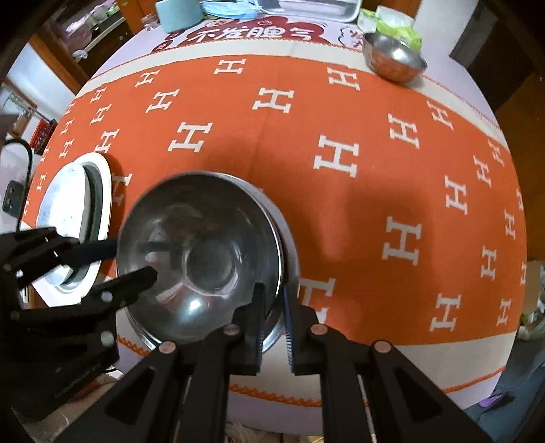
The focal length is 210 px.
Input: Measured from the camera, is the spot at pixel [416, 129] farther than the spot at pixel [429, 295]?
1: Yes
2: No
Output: 1: Yes
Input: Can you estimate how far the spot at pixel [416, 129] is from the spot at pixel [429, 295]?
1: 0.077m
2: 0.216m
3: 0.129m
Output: 2: 0.216m
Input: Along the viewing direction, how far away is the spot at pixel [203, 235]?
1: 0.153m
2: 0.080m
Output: 1: 0.153m
